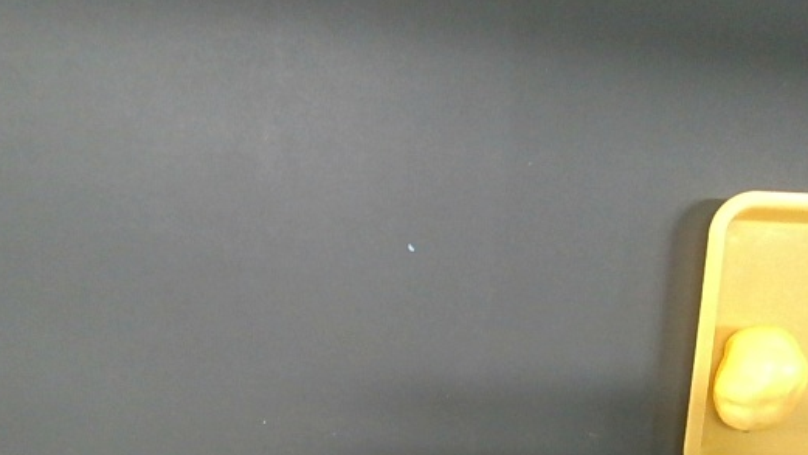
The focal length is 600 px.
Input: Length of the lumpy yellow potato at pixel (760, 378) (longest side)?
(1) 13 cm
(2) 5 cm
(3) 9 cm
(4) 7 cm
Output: 3
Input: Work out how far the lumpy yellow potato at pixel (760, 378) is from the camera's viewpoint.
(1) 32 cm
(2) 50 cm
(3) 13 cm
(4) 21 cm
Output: 2
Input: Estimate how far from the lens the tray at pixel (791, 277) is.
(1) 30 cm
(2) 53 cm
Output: 2
